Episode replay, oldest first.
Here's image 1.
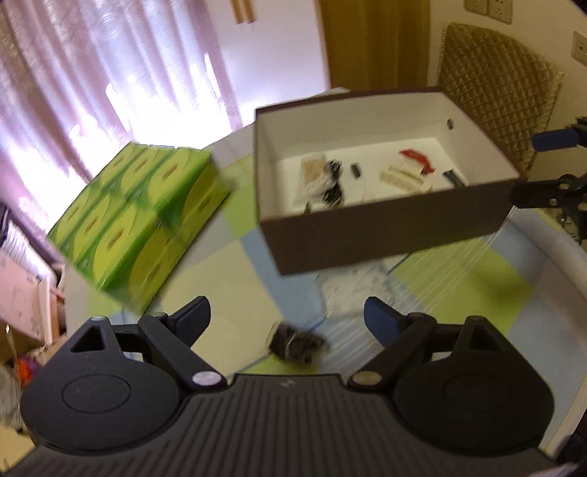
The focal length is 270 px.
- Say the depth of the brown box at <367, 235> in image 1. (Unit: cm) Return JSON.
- {"estimate_cm": 29.4}
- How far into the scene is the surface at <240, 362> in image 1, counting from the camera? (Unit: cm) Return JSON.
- {"estimate_cm": 29.4}
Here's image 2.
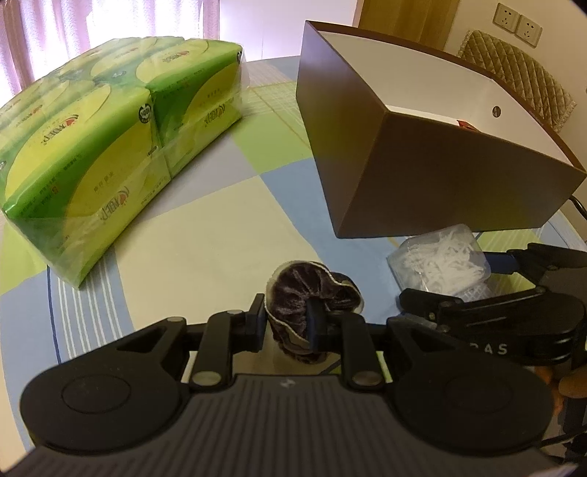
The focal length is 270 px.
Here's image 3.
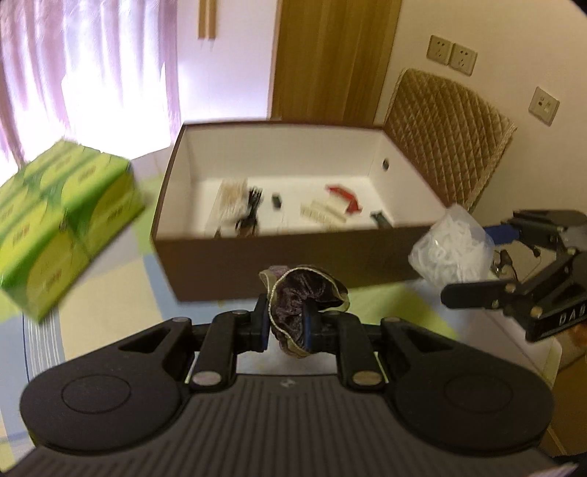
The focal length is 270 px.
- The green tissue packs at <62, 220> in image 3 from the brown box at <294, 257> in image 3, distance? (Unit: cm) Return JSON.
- {"estimate_cm": 28.3}
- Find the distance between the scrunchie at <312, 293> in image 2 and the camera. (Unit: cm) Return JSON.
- {"estimate_cm": 13.8}
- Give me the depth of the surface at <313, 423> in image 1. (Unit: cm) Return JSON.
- {"estimate_cm": 4.6}
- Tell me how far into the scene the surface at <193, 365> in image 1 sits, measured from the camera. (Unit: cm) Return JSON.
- {"estimate_cm": 6.5}
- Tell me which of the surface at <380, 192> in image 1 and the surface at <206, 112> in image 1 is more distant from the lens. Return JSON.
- {"estimate": "surface at <206, 112> in image 1"}
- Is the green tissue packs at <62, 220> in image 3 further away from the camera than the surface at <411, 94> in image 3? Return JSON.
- {"estimate": false}
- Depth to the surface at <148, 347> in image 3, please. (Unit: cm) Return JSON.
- {"estimate_cm": 7.8}
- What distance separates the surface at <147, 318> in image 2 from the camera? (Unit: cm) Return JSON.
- {"estimate_cm": 16.5}
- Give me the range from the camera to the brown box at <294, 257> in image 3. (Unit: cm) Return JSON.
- {"estimate_cm": 26.4}
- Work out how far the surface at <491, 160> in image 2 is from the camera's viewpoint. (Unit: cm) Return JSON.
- {"estimate_cm": 15.4}
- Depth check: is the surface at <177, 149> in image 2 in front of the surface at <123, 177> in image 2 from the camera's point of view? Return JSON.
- {"estimate": false}
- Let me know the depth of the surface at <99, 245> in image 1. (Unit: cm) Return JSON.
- {"estimate_cm": 31.0}
